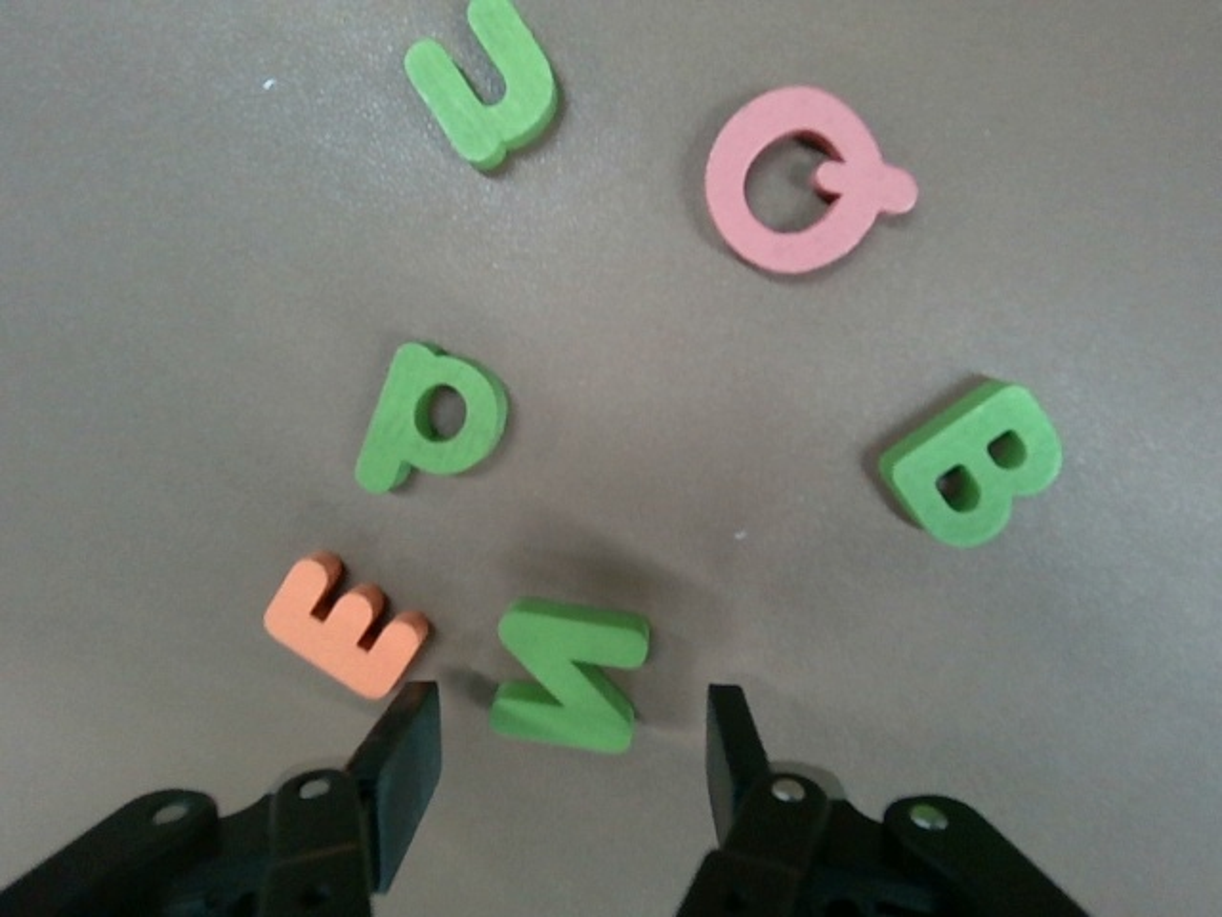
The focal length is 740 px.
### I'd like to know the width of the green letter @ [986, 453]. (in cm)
Just about 3.2 centimeters.

